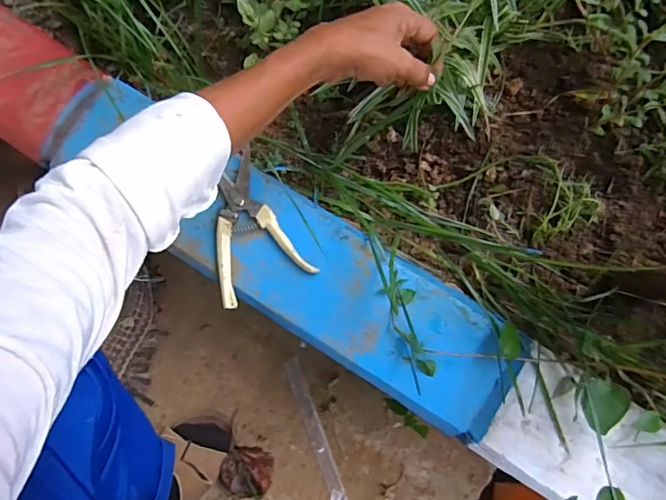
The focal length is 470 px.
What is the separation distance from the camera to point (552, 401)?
1.603ft

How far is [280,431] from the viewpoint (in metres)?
0.71

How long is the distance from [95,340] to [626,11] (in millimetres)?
689

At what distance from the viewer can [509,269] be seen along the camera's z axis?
57.6cm

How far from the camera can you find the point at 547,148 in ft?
2.02

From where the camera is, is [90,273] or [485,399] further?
[485,399]

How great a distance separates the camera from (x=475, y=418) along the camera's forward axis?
1.622ft

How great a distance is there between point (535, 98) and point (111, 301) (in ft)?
2.06

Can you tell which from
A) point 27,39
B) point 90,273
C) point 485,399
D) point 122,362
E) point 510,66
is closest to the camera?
point 90,273

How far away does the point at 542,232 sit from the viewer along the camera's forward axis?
0.58 metres

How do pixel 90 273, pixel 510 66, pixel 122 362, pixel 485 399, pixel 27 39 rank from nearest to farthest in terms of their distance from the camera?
pixel 90 273, pixel 485 399, pixel 27 39, pixel 510 66, pixel 122 362

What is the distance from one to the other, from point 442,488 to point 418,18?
627 mm

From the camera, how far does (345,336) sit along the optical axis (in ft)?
1.66

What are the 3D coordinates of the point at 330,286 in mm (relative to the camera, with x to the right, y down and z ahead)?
(-3, 41, 513)

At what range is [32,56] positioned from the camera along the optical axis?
1.894 ft

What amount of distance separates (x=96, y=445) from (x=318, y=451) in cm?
36.7

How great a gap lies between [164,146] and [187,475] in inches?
21.20

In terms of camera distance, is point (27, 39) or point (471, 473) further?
point (471, 473)

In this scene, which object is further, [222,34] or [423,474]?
[423,474]

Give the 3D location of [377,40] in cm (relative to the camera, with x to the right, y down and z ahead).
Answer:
(3.7, -17.1, 38.3)

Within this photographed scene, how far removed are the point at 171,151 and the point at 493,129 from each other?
476mm

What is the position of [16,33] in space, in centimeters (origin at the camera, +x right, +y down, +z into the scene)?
(-39.3, -26.9, 58.1)

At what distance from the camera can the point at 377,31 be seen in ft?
1.26
